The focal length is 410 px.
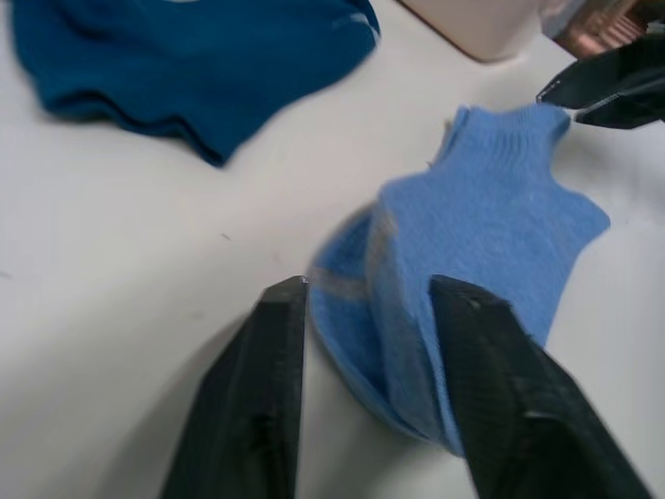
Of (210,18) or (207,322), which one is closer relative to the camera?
(207,322)

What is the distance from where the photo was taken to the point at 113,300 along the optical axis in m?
0.101

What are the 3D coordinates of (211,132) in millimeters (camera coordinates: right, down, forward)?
(-42, -41, 146)

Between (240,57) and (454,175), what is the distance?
11.1 cm

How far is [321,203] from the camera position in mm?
154

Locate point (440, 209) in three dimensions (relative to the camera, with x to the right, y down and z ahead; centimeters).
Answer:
(4.3, -1.5, 16.0)

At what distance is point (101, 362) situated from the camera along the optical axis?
0.092m

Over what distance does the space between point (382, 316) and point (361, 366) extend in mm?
15

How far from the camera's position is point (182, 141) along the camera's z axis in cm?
14.4

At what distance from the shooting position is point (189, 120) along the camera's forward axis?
14.1 cm

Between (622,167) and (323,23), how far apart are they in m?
0.263

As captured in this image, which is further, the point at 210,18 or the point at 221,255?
the point at 210,18

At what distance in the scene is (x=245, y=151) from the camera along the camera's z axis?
0.508 ft

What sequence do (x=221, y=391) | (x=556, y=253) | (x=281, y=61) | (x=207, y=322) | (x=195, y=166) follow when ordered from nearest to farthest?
(x=221, y=391) → (x=207, y=322) → (x=195, y=166) → (x=556, y=253) → (x=281, y=61)

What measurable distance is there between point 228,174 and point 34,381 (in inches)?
3.29

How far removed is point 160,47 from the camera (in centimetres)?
16.5

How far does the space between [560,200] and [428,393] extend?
0.147 m

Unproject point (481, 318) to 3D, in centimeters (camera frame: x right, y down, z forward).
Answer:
(2.7, 1.2, 7.3)

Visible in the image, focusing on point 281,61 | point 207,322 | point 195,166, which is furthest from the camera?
point 281,61

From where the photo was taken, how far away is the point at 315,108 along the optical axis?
0.639 ft

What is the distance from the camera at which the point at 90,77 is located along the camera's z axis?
5.42 inches

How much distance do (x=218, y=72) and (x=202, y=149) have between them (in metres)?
0.048
